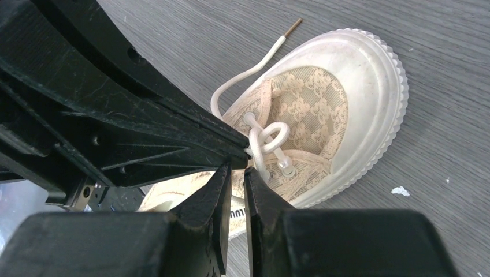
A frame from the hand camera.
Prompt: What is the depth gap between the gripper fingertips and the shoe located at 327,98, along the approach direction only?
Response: 1.4 inches.

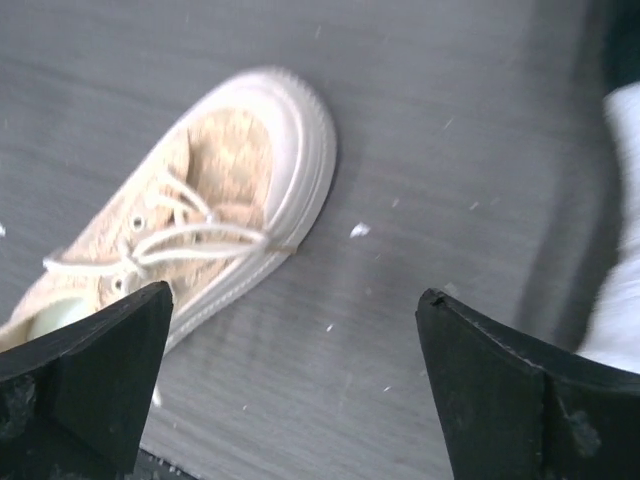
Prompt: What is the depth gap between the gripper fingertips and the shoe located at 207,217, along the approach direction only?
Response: 3.1 inches.

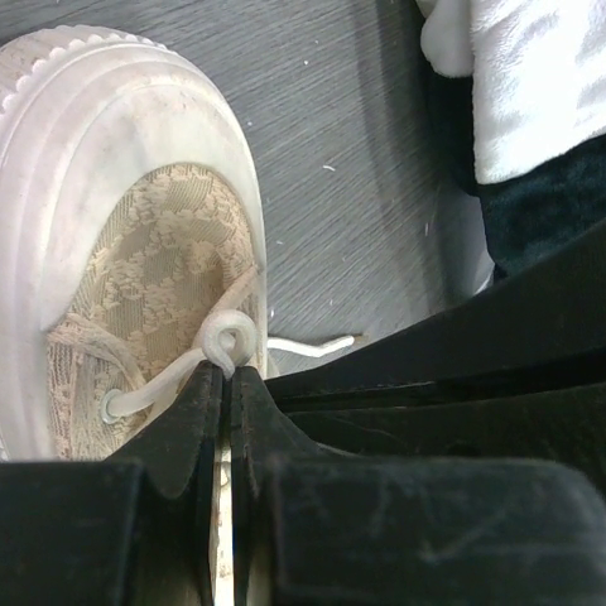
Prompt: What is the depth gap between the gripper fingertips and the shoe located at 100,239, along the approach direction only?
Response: 0.3 inches.

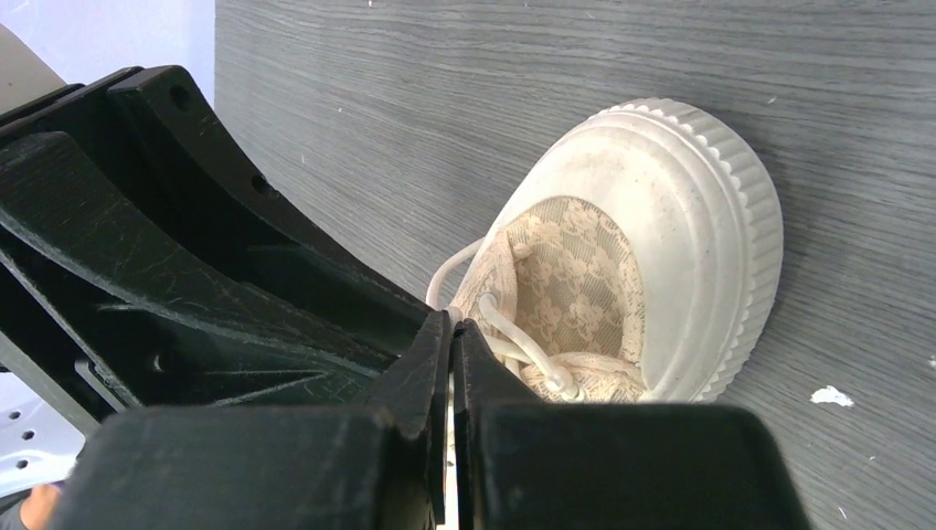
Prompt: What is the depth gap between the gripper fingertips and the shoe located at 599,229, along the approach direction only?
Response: 0.9 inches.

